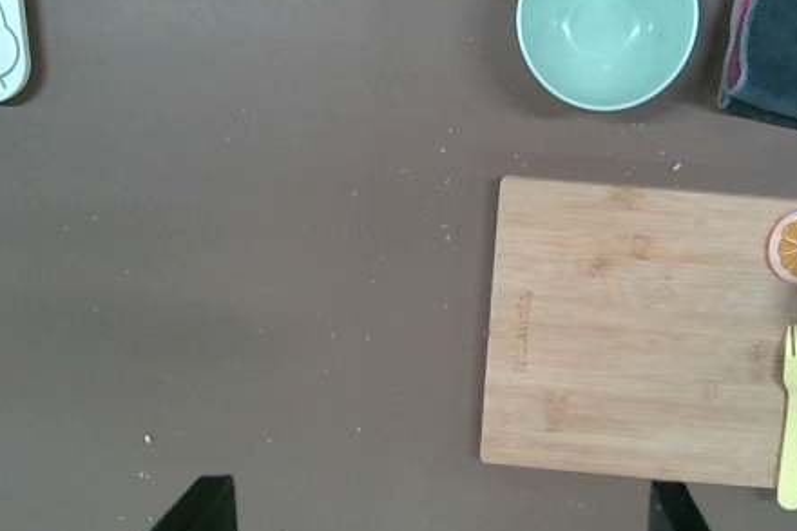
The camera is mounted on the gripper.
Operator: Say how the jaws should travel, in their own frame, to arrive at the blue bowl at (609,8). No need to be exact.
Robot: 10cm right, 19cm up and 36cm forward in the hand's frame.
Operator: The cutting board at (642,310): still ahead of the fingertips after they advance 58cm in the direction they face? Reply YES or NO.
Robot: NO
Operator: You're trying to reach the cutting board at (642,310). Move left or right?
Robot: Hmm, right.
